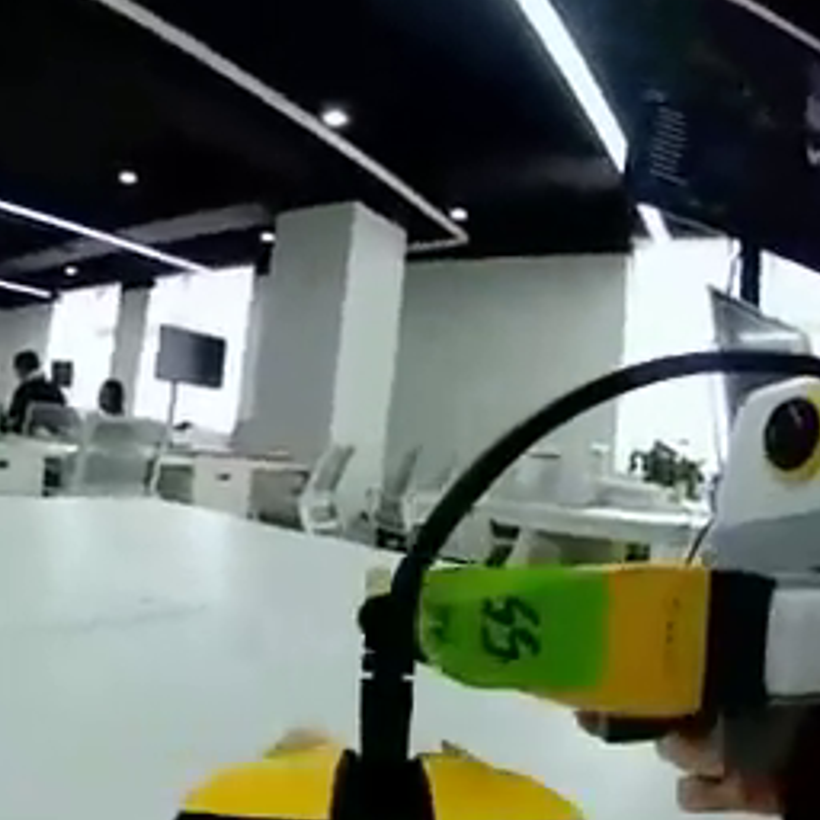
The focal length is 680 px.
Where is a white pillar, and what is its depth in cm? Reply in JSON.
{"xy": [325, 357], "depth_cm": 459.4}
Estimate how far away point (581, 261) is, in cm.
523.7
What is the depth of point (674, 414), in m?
4.50
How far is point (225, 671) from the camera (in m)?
0.39
